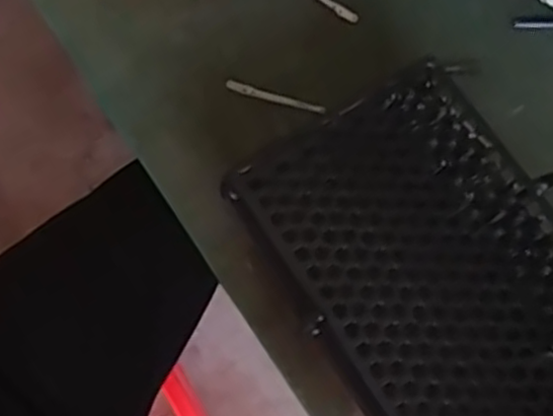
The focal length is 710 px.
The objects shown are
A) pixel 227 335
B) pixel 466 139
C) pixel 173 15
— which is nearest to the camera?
pixel 466 139

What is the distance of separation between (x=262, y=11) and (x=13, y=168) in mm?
692

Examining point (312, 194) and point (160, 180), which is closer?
point (312, 194)

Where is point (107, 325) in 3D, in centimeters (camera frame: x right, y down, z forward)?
(-13.1, 9.1, 54.6)

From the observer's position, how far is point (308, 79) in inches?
19.28

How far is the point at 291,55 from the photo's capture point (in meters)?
0.494

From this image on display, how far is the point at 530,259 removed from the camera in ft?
1.235

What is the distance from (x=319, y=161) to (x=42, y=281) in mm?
245

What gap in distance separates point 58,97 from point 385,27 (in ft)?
2.263

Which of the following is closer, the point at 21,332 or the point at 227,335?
the point at 21,332

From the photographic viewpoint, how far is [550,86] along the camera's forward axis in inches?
19.52

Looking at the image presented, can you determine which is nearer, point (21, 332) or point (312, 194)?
point (312, 194)

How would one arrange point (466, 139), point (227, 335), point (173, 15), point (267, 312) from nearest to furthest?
point (466, 139)
point (267, 312)
point (173, 15)
point (227, 335)

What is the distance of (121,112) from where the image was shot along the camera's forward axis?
47.8 centimetres

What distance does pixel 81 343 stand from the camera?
1.754 ft

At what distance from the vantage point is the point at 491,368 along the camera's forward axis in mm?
455

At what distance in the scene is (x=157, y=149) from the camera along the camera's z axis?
47.0 centimetres

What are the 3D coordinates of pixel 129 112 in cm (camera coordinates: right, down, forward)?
(-9.9, -6.4, 47.6)

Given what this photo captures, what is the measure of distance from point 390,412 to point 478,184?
0.161 metres

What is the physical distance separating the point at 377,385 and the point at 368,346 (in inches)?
0.98

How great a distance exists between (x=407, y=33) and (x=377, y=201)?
16.2 centimetres

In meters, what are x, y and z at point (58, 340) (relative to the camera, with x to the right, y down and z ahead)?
(-0.163, 0.099, 0.526)

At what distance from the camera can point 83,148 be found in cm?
107.5
